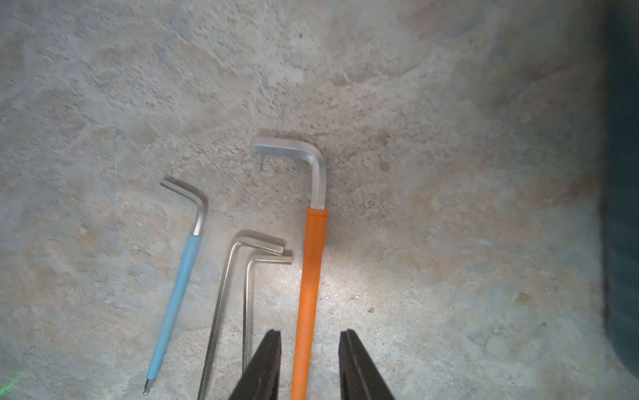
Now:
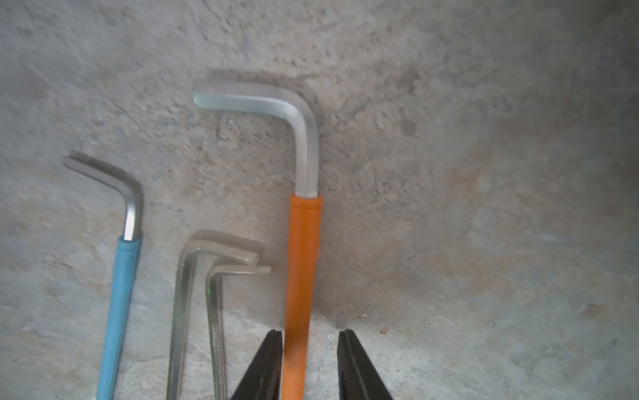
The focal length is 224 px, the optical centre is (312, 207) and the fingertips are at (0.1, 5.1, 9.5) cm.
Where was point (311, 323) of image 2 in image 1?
[318, 303]
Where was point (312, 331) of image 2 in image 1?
[318, 309]
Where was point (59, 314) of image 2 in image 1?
[134, 290]
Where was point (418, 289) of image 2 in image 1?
[395, 278]
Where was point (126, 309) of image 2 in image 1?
[184, 288]
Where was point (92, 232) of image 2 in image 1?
[169, 229]
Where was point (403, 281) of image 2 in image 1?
[384, 271]
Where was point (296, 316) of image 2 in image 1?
[307, 297]
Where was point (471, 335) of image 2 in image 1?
[436, 315]
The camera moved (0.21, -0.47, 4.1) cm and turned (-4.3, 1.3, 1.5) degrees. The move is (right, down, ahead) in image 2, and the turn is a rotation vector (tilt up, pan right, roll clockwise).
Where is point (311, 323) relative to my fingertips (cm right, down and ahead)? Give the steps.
Same point in image 1: (318, 303)
Lens distortion: small
With the camera's turn undone = (318, 303) rotated by (4.3, -1.3, -1.5) degrees = (315, 284)
Parallax in y = 284 - 323 = -39 px
Pixels from centre = 284 - 207 = 77 px
Depth = (focal length * move down - pixels from centre * move ahead) / parallax = (224 * (-0.47) - 77 * 4.1) / (-39) = (-105.28 - 315.7) / (-39) = -420.98 / (-39) = 10.8 cm
Right of the camera ≈ 0.0 cm
Down from the camera ≈ 5.2 cm
Offset = (right, down, depth) - fingertips = (0.0, 5.2, 10.8) - (0.1, 5.1, 9.5) = (-0.1, 0.1, 1.3) cm
Between the fingers? maybe
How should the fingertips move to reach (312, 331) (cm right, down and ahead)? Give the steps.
Same point in image 1: (318, 309)
Lens distortion: small
With the camera's turn undone = (318, 309) rotated by (4.3, -1.3, -1.5) degrees = (315, 289)
Parallax in y = 289 - 331 = -42 px
Pixels from centre = 289 - 207 = 82 px
Depth = (focal length * move down - pixels from centre * move ahead) / parallax = (224 * (-0.47) - 82 * 4.1) / (-42) = (-105.28 - 336.2) / (-42) = -441.48 / (-42) = 10.5 cm
Right of the camera ≈ 0.0 cm
Down from the camera ≈ 5.4 cm
Offset = (right, down, depth) - fingertips = (0.0, 5.4, 10.5) - (0.1, 5.1, 9.5) = (-0.1, 0.3, 1.0) cm
Between the fingers? maybe
